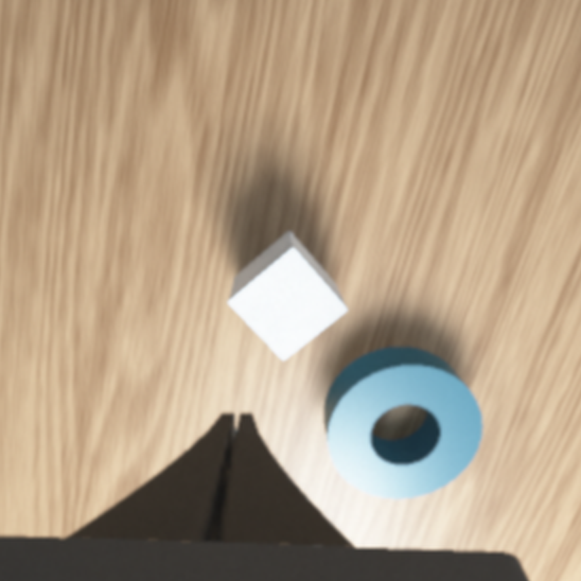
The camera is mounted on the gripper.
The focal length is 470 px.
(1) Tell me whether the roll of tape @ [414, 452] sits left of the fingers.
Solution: no
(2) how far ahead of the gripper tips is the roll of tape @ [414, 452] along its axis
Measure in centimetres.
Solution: about 10.2 cm
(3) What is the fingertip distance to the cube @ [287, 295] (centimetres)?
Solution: about 8.4 cm
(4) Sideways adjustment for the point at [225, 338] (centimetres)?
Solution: 1.9 cm to the left
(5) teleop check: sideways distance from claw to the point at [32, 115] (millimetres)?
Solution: 91 mm to the left
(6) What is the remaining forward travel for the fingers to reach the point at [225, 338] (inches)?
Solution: about 4.4 in
